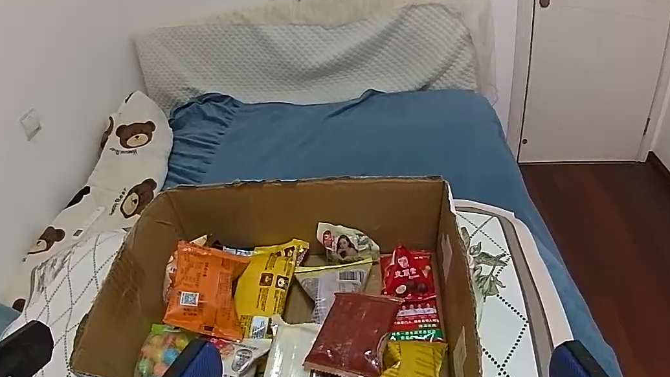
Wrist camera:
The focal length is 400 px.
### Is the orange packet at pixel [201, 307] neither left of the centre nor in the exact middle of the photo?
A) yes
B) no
B

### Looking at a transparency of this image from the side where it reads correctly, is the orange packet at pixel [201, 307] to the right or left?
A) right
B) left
B

